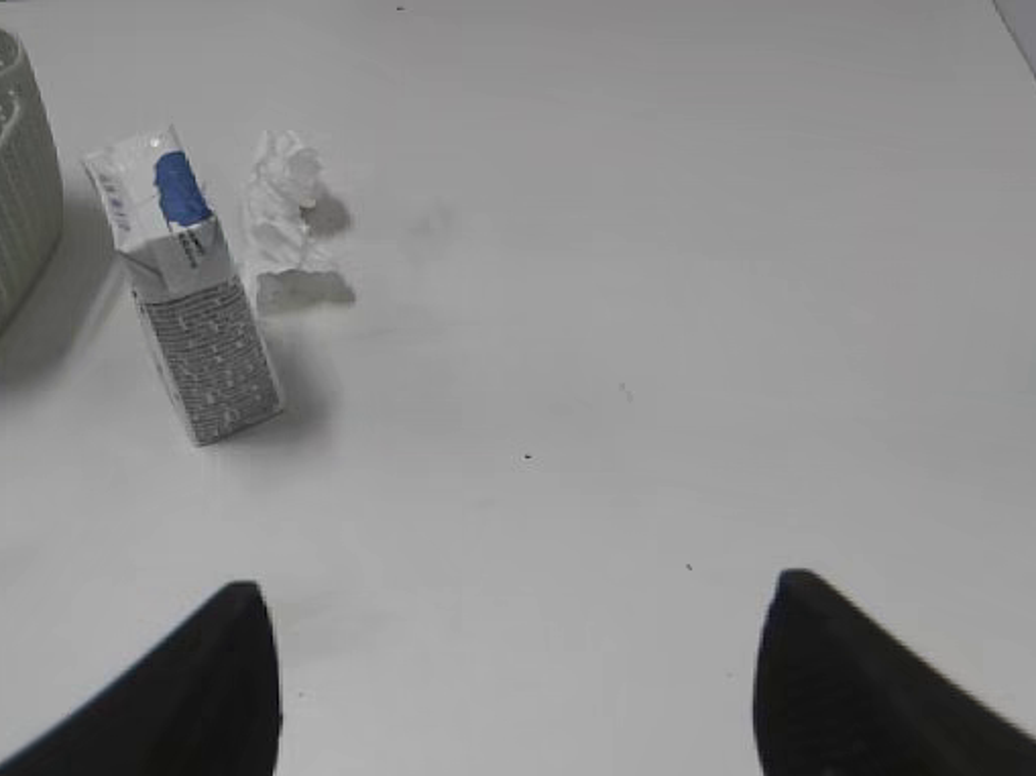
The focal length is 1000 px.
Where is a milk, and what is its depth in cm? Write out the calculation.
Pixel: (192, 286)
Opposite edges: (130, 139), (239, 431)
Apparent size = √((239 − 130)² + (431 − 139)²) = 312 px
Actual size ≈ 11.5 cm
Distance from the camera = focal length × actual size ÷ apparent size = 1000 × 11.5 ÷ 312 = 36.9 cm
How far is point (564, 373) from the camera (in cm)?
42.3
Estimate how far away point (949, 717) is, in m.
0.086
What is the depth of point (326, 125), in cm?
53.7
